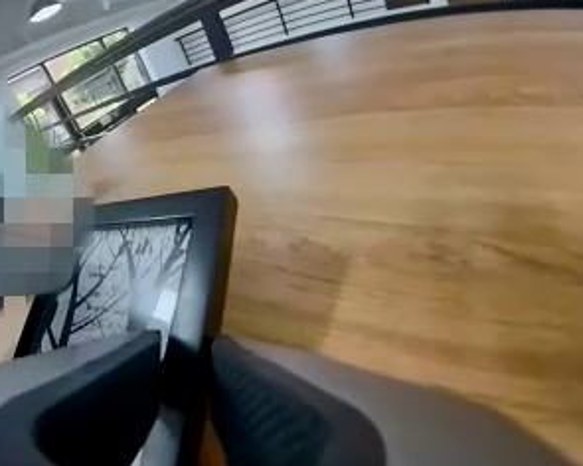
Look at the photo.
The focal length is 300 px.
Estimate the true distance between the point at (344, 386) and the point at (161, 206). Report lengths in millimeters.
102 mm
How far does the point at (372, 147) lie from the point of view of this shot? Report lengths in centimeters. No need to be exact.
25 cm
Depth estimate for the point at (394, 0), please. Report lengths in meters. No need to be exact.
4.31 m
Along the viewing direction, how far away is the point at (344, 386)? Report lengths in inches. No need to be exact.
3 in
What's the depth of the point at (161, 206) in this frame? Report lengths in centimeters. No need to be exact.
13 cm
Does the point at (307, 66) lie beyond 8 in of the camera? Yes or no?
yes
